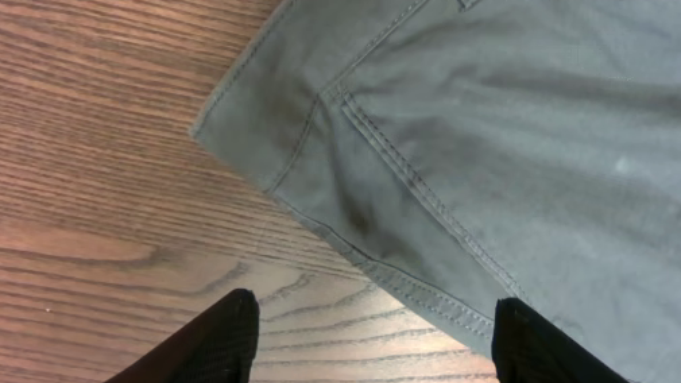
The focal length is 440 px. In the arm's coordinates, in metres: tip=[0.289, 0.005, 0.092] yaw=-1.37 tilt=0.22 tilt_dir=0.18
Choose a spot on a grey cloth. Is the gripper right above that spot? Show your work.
Grey cloth: pixel (510, 99)
Spot straight below the gripper: (375, 180)
Offset right in the picture: about 0.056 m
Offset up in the picture: about 0.036 m
Picture right, in the arm's axes = (cos(yaw), sin(yaw)) = (cos(-1.37), sin(-1.37)) = (0.199, -0.980)
Picture up, in the arm's axes = (-sin(yaw), cos(yaw)) = (0.980, 0.199)
Move = offset right * picture right + offset up * picture up = 0.056 * (0.199, -0.980) + 0.036 * (0.980, 0.199) = (0.046, -0.048) m
Goal = tip + move = (0.289, 0.005) + (0.046, -0.048) = (0.335, -0.043) m
Length of the move = sqrt(0.046^2 + (-0.048)^2) = 0.066 m
Lined up (within 0.02 m)? 0.066 >= 0.02, so no
